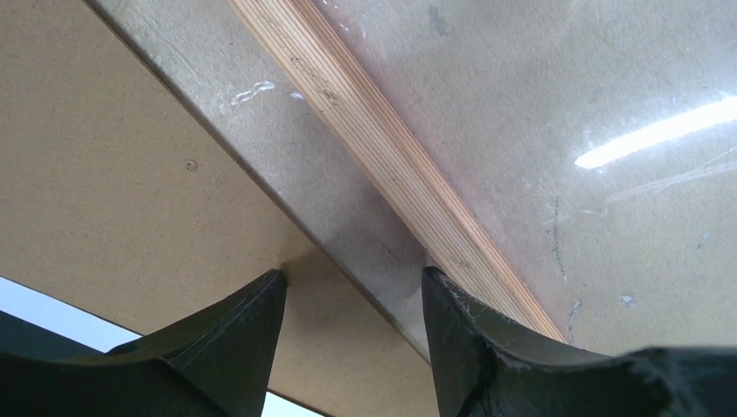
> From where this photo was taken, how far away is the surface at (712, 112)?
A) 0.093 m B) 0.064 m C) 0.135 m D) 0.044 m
C
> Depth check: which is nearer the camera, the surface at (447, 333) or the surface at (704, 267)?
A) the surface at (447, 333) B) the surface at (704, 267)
A
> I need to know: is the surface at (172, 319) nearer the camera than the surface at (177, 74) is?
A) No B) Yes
A
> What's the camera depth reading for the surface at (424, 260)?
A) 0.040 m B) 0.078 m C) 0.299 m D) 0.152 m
D
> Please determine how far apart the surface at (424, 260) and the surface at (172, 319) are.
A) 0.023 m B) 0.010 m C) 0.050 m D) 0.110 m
D
